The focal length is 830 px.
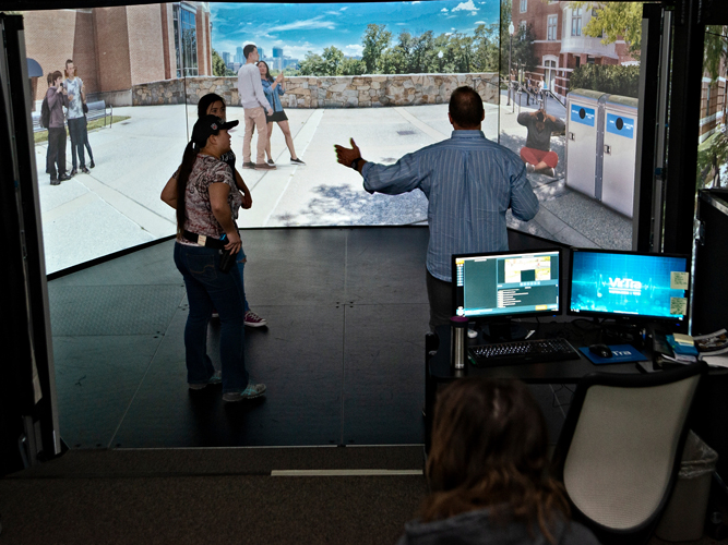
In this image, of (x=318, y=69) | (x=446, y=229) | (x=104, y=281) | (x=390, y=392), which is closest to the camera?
(x=446, y=229)

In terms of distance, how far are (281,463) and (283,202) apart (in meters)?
5.06

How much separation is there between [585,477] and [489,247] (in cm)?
139

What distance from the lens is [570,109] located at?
7.07 m

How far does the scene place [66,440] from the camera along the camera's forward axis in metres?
4.03

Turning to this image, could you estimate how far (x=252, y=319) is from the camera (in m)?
5.52

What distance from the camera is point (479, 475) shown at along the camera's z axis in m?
1.49

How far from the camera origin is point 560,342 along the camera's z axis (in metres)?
3.45

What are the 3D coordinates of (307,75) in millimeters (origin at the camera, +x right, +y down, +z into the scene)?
(-572, -1983, 8371)

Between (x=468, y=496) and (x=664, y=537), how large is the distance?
2.04 meters

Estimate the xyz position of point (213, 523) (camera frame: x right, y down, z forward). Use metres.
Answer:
(-0.60, 1.00, 3.30)

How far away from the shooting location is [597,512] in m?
2.67

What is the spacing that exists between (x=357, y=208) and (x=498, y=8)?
2.37m

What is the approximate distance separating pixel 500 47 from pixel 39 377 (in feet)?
18.5

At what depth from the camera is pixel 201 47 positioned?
7877 mm

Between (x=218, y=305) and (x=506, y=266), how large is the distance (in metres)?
1.43

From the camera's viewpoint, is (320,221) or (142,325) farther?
(320,221)

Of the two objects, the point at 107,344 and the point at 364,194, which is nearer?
the point at 107,344

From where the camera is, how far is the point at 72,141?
6.82m

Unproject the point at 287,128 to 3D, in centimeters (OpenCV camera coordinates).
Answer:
(-78, -148, 848)

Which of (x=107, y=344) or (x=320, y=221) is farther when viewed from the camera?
(x=320, y=221)

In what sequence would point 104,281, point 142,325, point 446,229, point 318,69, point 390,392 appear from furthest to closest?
point 318,69 → point 104,281 → point 142,325 → point 390,392 → point 446,229

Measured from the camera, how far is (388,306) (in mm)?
5944
